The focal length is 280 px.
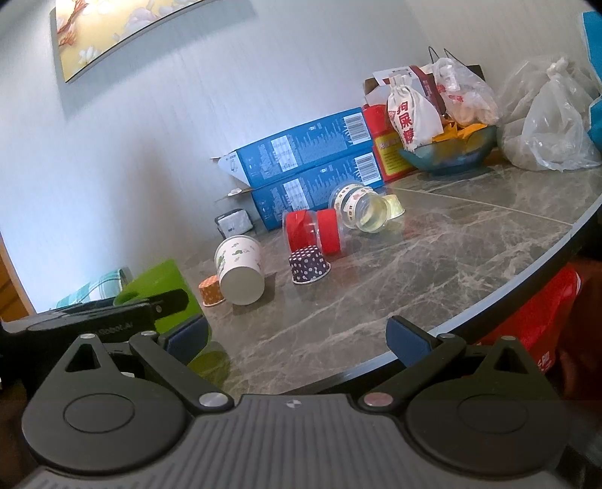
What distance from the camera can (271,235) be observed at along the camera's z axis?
0.62m

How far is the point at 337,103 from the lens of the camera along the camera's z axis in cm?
83.6

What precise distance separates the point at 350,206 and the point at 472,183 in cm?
23.7

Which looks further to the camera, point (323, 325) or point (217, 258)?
point (217, 258)

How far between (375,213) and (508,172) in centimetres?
28.8

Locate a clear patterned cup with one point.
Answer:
(358,207)

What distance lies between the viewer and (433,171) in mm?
530

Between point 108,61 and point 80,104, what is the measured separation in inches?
7.43

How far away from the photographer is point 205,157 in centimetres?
83.0

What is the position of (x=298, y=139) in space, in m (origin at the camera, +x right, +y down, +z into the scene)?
(0.001, -0.256, 0.603)

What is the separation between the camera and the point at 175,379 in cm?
6.3

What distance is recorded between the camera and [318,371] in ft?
0.60

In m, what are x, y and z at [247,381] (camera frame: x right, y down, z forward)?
(-0.038, 0.100, 0.199)

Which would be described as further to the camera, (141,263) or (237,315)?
(141,263)

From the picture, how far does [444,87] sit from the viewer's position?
44.1 centimetres

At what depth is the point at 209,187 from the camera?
85.6cm

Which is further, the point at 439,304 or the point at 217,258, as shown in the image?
the point at 217,258

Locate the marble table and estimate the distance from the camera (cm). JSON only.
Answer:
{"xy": [452, 271], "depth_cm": 22.2}

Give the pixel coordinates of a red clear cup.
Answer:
(312,230)

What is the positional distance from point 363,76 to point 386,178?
448 millimetres
